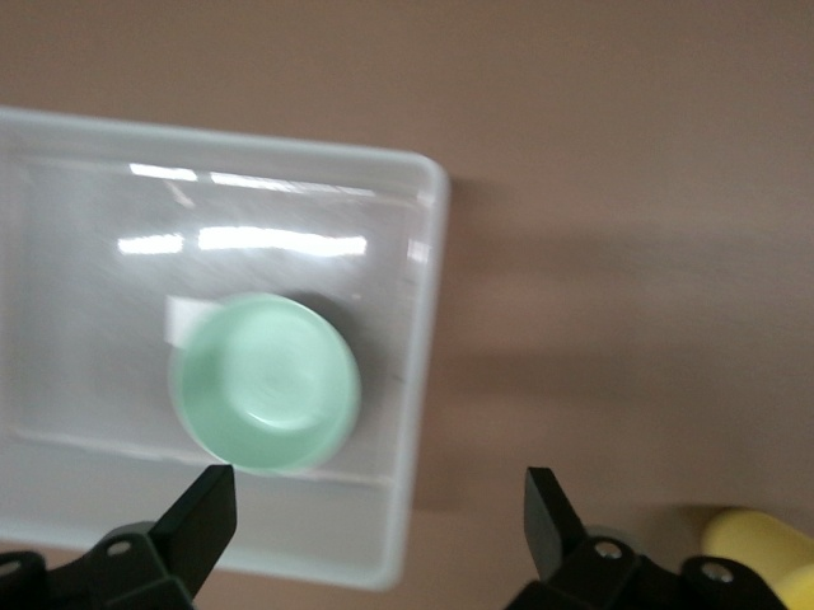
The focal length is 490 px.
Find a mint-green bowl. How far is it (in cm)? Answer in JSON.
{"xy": [263, 375], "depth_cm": 36.3}
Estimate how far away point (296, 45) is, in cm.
33.5
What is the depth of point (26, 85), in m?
0.343
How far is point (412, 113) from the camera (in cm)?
33.9
